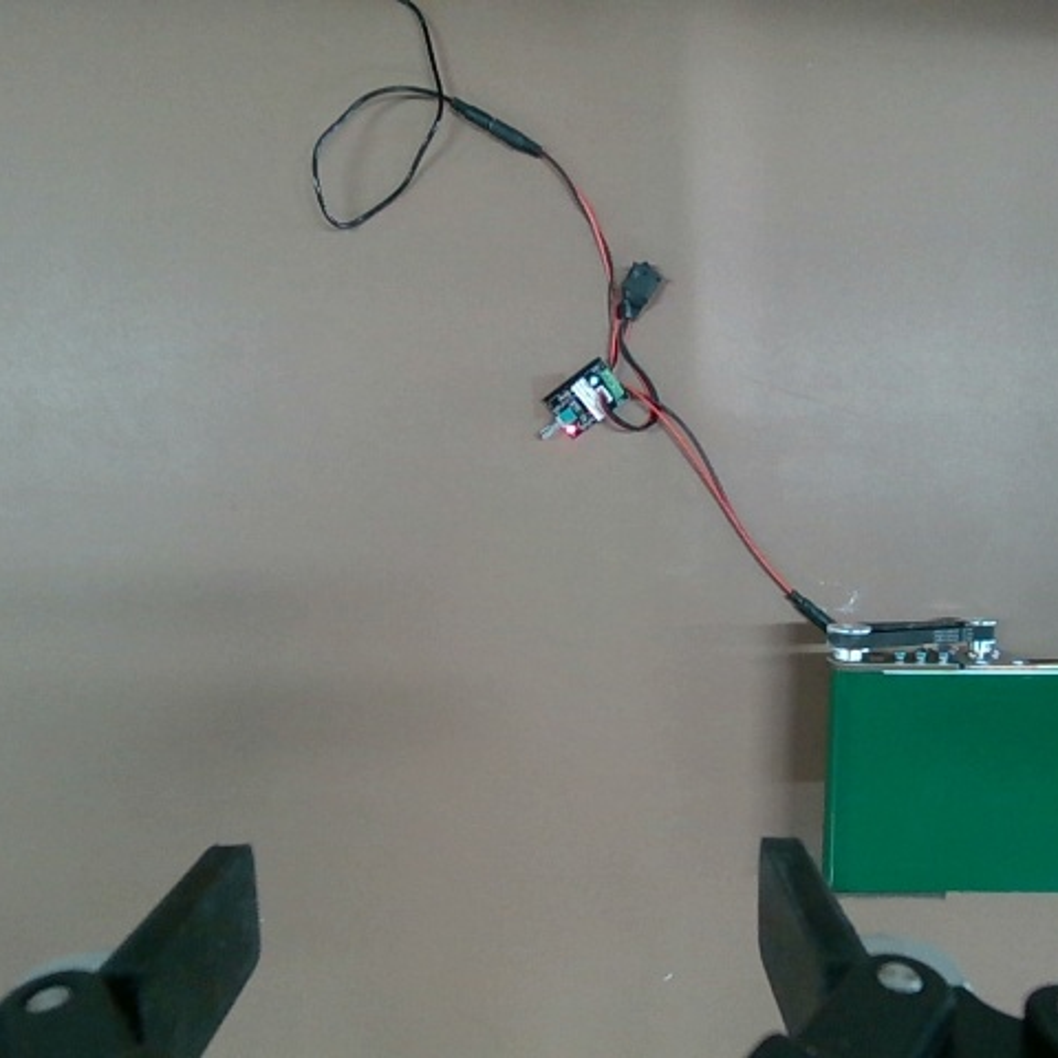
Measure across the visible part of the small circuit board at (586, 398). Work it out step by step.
Physical size ≈ 6.4 cm
Edges: (540, 432), (615, 378)
Apparent size = sqrt((615 - 540)^2 + (432 - 378)^2) = 92 px
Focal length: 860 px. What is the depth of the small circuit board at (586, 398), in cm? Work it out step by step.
Distance from the camera = focal length * physical size / apparent size = 860 * 6.4 / 92 = 59.8 cm
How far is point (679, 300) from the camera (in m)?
0.593
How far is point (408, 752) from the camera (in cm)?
61.8
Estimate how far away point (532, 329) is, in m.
0.593
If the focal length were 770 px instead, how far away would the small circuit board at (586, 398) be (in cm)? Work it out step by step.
Distance from the camera = focal length * physical size / apparent size = 770 * 6.4 / 92 = 53.6 cm
